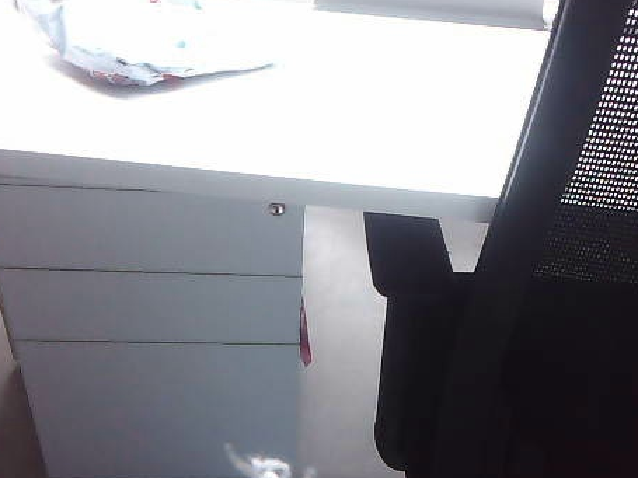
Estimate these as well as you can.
For this image, determine the depth of pixel 348,449.
1123 mm
Pixel 628,383 or pixel 309,59: which one is farther away from the camera?
pixel 309,59
Looking at this photo, what's the depth of pixel 497,70?
789 mm
Who's closer to the camera, pixel 234,411 or pixel 187,105?
pixel 187,105
Judge whether pixel 390,262 lies more than 420 mm away from the camera. True or false?
true
